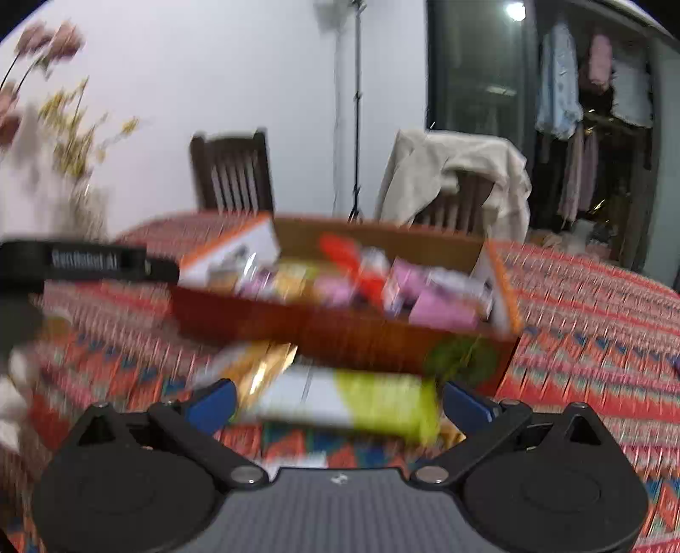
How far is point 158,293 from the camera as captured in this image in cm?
39.5

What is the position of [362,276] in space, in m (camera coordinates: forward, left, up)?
(0.251, -0.017, 0.025)

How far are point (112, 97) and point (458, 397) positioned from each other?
0.905 m

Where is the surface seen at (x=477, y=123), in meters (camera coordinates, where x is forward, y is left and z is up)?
(1.604, -0.851, 1.147)

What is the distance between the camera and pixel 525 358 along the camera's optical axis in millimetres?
283

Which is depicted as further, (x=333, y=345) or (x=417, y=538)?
(x=333, y=345)

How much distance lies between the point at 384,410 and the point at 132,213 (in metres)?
0.813

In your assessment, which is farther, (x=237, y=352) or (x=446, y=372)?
(x=237, y=352)

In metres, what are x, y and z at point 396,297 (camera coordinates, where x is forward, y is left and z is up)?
(0.242, -0.042, 0.007)

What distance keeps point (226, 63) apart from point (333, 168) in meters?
0.977

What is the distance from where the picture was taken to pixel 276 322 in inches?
10.17

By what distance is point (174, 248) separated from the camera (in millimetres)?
554

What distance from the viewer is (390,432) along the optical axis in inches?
8.11

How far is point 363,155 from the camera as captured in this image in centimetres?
169.0

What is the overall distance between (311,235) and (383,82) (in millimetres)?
1577

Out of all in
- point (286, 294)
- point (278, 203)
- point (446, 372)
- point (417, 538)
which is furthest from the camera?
point (278, 203)

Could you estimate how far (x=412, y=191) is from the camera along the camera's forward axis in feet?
3.514

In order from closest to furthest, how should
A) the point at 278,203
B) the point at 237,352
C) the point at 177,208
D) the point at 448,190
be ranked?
1. the point at 237,352
2. the point at 177,208
3. the point at 448,190
4. the point at 278,203

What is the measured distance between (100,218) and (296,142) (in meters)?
1.108

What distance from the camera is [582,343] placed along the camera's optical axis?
0.983 ft

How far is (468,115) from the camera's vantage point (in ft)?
5.188

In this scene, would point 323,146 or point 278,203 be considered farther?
point 323,146

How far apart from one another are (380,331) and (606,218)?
12.930 ft
